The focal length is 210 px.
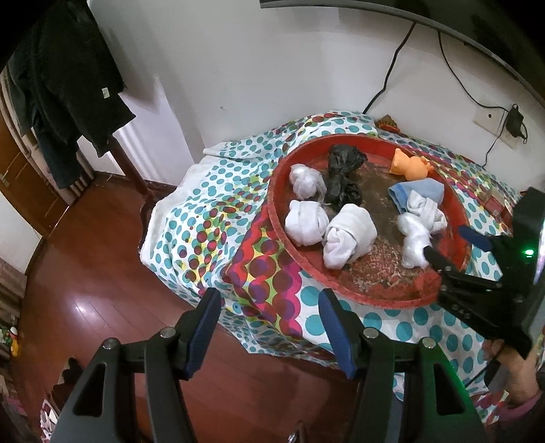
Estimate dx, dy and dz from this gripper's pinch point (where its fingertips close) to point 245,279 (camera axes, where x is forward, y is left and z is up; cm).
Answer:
(12.8, 3.0, -2.1)

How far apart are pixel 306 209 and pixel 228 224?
0.206m

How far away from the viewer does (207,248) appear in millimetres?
426

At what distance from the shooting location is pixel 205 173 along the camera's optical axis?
62.2 centimetres

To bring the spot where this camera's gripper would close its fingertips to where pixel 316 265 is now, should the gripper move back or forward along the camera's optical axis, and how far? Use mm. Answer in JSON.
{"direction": "forward", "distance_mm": 124}

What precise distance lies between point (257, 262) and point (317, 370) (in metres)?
0.651

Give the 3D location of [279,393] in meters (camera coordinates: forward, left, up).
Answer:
(0.629, -0.038, -0.601)

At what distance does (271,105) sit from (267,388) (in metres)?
0.976

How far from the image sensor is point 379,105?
0.394 meters

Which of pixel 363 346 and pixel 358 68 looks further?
pixel 358 68

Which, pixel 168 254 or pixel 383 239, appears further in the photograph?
pixel 168 254

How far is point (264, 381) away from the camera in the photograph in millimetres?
661

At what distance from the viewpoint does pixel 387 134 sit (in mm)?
406

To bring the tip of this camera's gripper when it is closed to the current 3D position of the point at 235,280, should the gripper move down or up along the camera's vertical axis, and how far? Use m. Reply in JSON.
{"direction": "down", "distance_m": 0.024}

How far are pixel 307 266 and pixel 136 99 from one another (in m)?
1.022

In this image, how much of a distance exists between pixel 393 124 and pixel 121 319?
139.2 centimetres

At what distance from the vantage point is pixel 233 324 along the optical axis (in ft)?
1.992

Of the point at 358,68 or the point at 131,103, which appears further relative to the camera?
the point at 131,103

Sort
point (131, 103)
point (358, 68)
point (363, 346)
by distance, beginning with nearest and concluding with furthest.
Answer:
point (363, 346) → point (358, 68) → point (131, 103)

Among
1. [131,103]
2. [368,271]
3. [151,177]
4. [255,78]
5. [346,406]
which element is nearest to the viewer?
[368,271]

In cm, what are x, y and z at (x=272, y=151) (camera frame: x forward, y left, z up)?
(54.8, -1.0, 23.2)

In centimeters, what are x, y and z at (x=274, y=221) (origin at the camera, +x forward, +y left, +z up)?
(25.4, -0.6, 1.7)

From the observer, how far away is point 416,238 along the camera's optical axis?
0.714ft

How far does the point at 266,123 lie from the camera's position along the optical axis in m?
0.594

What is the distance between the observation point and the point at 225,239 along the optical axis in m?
0.391

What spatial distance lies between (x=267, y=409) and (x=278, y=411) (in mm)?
41

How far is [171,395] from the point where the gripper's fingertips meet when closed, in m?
0.092
